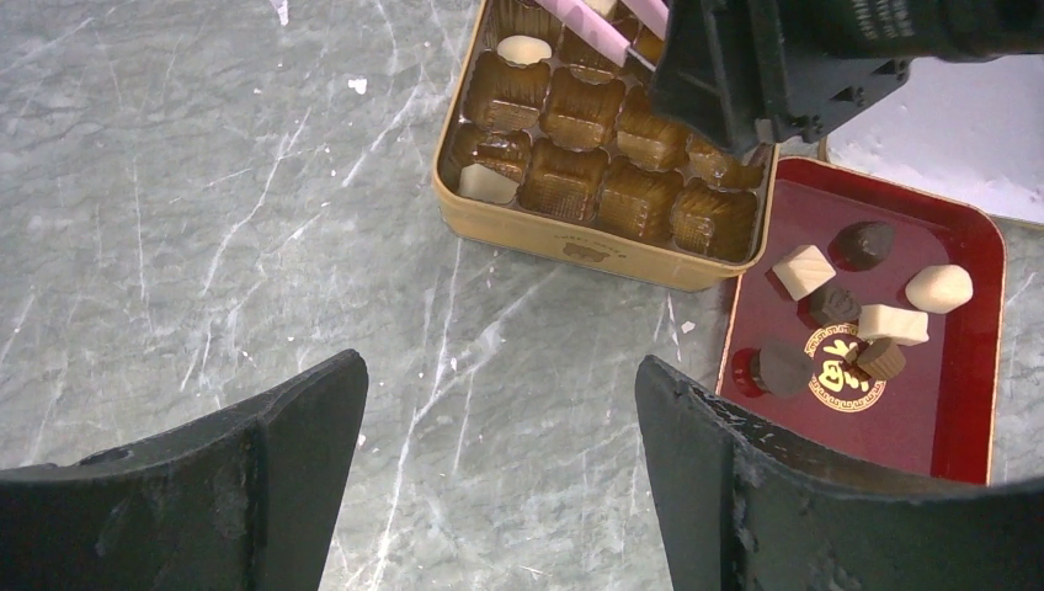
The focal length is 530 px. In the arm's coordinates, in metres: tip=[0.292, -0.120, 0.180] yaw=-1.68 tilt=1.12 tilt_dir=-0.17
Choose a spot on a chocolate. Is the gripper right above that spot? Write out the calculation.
Chocolate: at (803, 269)
Where the gripper would land: (474, 394)
Gap right in the picture: about 0.197 m
Gap up in the picture: about 0.076 m
Picture right, in the arm's axes = (cos(yaw), sin(yaw)) = (cos(-1.68), sin(-1.68)) = (-0.109, -0.994)
Picture up, in the arm's axes = (-sin(yaw), cos(yaw)) = (0.994, -0.109)
Move = gap right * picture right + gap up * picture up = 0.197 * (-0.109, -0.994) + 0.076 * (0.994, -0.109) = (0.054, -0.204) m
New position = tip + move = (0.292, -0.120) + (0.054, -0.204) = (0.346, -0.324) m
Distance to move = sqrt(0.054^2 + (-0.204)^2) = 0.211 m
Lined up (within 0.02 m)? 0.211 >= 0.02, so no
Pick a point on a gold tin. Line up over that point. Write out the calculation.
Gold tin: at (580, 254)
Where the gripper would land: (474, 394)
Gap right in the picture: about 0.058 m
Gap up in the picture: about 0.078 m
Picture right, in the arm's axes = (cos(yaw), sin(yaw)) = (cos(-1.68), sin(-1.68)) = (-0.109, -0.994)
Picture up, in the arm's axes = (-sin(yaw), cos(yaw)) = (0.994, -0.109)
Move = gap right * picture right + gap up * picture up = 0.058 * (-0.109, -0.994) + 0.078 * (0.994, -0.109) = (0.071, -0.066) m
New position = tip + move = (0.292, -0.120) + (0.071, -0.066) = (0.363, -0.186) m
Distance to move = sqrt(0.071^2 + (-0.066)^2) = 0.097 m
Already lined up (within 0.02 m)? 0.097 >= 0.02, so no
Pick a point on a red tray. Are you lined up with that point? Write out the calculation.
Red tray: at (973, 406)
Where the gripper would land: (474, 394)
Gap right in the picture: about 0.302 m
Gap up in the picture: about -0.006 m
Picture right, in the arm's axes = (cos(yaw), sin(yaw)) = (cos(-1.68), sin(-1.68)) = (-0.109, -0.994)
Picture up, in the arm's axes = (-sin(yaw), cos(yaw)) = (0.994, -0.109)
Move = gap right * picture right + gap up * picture up = 0.302 * (-0.109, -0.994) + (-0.006) * (0.994, -0.109) = (-0.039, -0.300) m
New position = tip + move = (0.292, -0.120) + (-0.039, -0.300) = (0.253, -0.420) m
Distance to move = sqrt((-0.039)^2 + (-0.300)^2) = 0.303 m
Lined up (within 0.02 m)? 0.303 >= 0.02, so no
